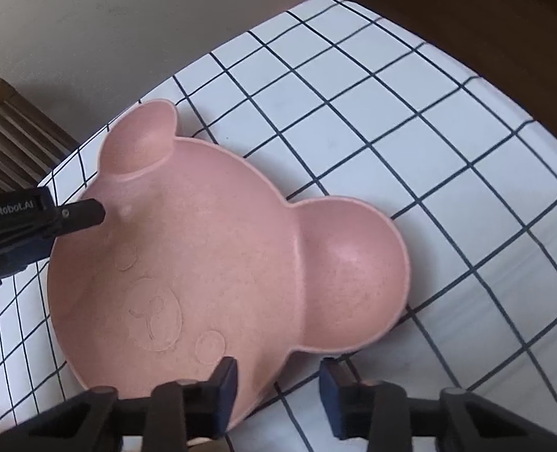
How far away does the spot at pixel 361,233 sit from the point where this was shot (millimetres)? The depth is 175 millimetres.
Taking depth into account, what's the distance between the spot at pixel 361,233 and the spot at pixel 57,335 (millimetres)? My estimate is 194 millimetres.
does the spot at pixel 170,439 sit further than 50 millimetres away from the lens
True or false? true
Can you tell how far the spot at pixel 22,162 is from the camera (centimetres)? Close to 87.7 centimetres.
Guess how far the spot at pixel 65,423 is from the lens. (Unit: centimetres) The camera is 6.9 centimetres from the spot at pixel 65,423.
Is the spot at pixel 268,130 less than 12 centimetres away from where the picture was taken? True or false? false
